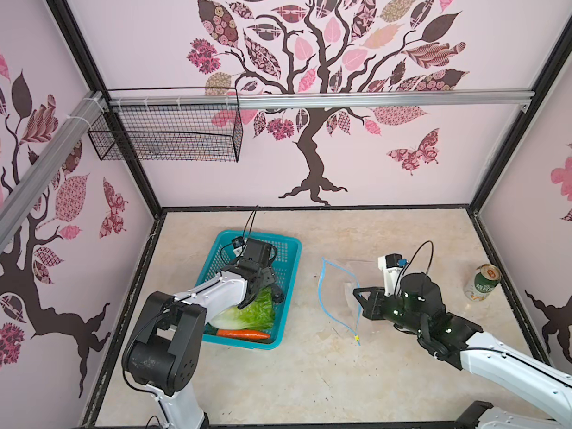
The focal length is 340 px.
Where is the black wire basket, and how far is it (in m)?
(158, 125), 0.965 m
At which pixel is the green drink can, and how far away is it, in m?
(484, 279), 0.916 m
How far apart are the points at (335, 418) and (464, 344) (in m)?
0.394
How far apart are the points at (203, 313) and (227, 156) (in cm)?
50.9
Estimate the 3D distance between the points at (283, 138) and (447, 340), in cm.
76.3
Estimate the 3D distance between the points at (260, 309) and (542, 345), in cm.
80.6
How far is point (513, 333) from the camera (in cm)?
93.5
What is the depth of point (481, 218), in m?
1.259
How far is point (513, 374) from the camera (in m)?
0.503
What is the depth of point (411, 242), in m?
1.145
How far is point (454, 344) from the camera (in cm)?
57.3
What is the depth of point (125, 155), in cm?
104.7
